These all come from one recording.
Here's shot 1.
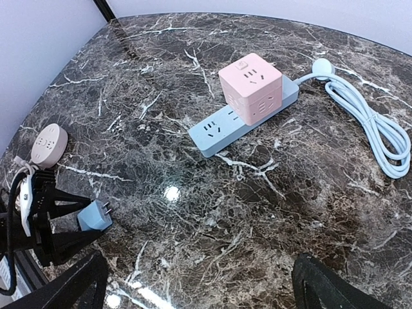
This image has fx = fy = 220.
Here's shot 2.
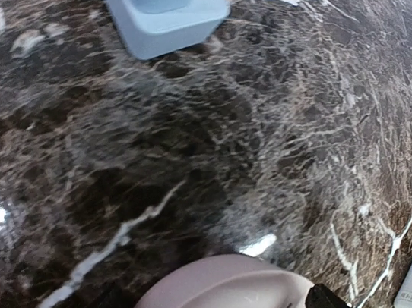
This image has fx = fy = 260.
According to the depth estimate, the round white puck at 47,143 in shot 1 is 39.6 centimeters from the camera.
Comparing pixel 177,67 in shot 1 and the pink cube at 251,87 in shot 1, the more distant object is pixel 177,67 in shot 1.
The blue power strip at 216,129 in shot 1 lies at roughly 29.6 centimeters from the camera.
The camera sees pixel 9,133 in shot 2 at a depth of 8.7 centimeters.
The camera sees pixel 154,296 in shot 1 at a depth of 24.0 centimeters.
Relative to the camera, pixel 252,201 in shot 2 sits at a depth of 12.5 centimeters.
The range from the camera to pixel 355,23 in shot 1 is 34.5 centimeters.
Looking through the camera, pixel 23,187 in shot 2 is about 8.7 centimeters away.
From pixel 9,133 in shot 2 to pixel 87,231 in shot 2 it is 5.3 centimeters.
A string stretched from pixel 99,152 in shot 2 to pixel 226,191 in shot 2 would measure 6.0 centimeters.
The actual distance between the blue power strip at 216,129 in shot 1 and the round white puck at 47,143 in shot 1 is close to 36.3 centimeters.
